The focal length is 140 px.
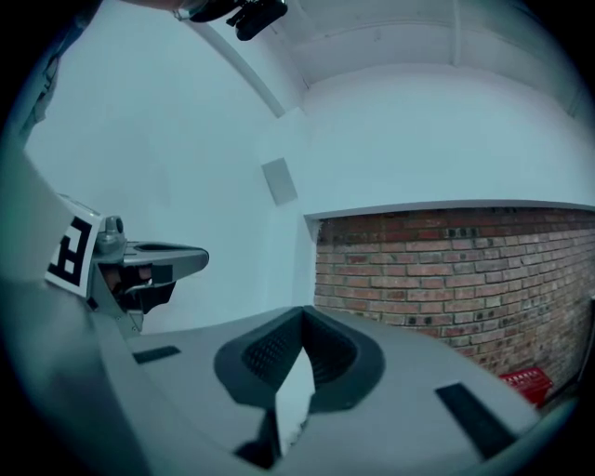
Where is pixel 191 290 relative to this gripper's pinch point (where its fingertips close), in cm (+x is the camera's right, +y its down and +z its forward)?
(-35.5, 12.4, 27.1)

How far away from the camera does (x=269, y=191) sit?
75.5cm

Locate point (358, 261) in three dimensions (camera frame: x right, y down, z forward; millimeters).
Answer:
(302, 130, 700)

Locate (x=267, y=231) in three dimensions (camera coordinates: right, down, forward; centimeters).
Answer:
(-17.7, -2.6, 73.0)

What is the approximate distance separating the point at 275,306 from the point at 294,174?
2.191ft

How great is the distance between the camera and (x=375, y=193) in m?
0.589

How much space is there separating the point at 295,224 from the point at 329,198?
8.69 inches

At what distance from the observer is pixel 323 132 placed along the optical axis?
0.836 metres

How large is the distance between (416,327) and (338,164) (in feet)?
3.042

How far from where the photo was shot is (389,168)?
57.8 centimetres

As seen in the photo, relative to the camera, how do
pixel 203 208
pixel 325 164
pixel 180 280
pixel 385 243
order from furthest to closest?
pixel 325 164
pixel 385 243
pixel 203 208
pixel 180 280

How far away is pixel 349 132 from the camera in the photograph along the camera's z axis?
740 millimetres

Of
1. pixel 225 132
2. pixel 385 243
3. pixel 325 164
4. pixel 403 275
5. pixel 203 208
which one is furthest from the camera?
pixel 325 164

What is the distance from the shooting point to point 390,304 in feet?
1.869

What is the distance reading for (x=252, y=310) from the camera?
594 millimetres

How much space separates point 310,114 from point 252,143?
723 millimetres

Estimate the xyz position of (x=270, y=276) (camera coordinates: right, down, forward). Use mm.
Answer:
(-155, 201, 687)

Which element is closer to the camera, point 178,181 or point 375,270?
point 178,181

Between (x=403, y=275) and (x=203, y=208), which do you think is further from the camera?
(x=403, y=275)

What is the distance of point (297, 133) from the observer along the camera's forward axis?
73.1cm

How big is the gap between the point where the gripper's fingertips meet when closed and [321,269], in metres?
0.703

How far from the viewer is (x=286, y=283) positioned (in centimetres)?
63.7

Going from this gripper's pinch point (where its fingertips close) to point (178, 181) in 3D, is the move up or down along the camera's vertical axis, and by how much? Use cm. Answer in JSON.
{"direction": "up", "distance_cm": 23.3}

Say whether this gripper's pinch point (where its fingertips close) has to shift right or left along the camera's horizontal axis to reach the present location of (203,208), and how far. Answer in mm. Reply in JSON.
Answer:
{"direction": "left", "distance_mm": 341}

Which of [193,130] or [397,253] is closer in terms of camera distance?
[193,130]

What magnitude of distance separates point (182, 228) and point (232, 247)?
8.36 inches

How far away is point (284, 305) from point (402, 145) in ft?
3.291
